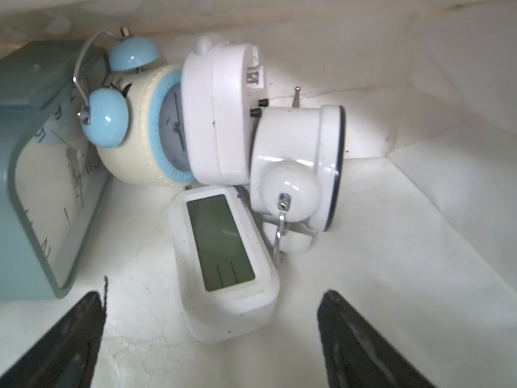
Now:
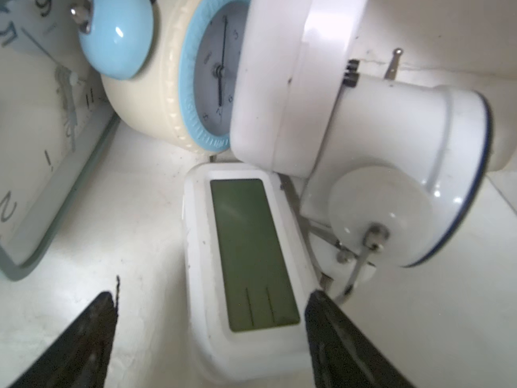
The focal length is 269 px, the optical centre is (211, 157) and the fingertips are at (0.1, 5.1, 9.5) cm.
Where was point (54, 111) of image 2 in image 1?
[66, 181]
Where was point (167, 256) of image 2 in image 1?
[164, 268]
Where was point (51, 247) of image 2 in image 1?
[77, 277]
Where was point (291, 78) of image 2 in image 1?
[214, 121]
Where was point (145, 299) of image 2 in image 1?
[153, 301]
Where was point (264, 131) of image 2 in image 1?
[209, 158]
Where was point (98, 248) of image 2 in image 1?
[111, 274]
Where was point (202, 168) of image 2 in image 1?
[179, 195]
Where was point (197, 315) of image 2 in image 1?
[182, 287]
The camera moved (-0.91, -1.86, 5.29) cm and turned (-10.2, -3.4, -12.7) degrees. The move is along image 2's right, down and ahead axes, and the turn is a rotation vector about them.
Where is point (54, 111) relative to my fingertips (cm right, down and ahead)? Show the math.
In image 1: (66, 181)
Lens distortion: small
Without the rotation = (66, 181) rotated by (10.2, 3.4, 12.7) degrees = (88, 103)
Parallax in x = 88 − 54 = 34 px
Pixels from centre = 88 − 211 = -123 px
Depth = (focal length × move right − pixels from centre × move ahead) / parallax = (269 × (-0.91) − (-123) × 5.29) / 34 = (-244.79 − (-650.67)) / 34 = 405.88 / 34 = 11.9 cm
Right of the camera = (x − centre x) × depth / focal length = (54 − 211) × 11.9 / 269 = -6.9 cm
Down from the camera = (y − centre y) × depth / focal length = (111 − 157) × 11.9 / 269 = -2.0 cm
From the fingertips = (right, down, depth) − fingertips = (-6.9, -2.0, 11.9) − (0.1, 5.1, 9.5) = (-7.0, -7.1, 2.4) cm
Between the fingers? no
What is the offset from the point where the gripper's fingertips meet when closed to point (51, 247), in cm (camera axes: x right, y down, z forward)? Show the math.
In image 1: (77, 277)
Lens distortion: small, but non-square pixels can throw off triangulation
Depth ≈ 12.3 cm
Right of the camera ≈ -7.4 cm
Down from the camera ≈ 3.9 cm
From the fingertips = (right, down, depth) − fingertips = (-7.4, 3.9, 12.3) − (0.1, 5.1, 9.5) = (-7.5, -1.2, 2.8) cm
Between the fingers? no
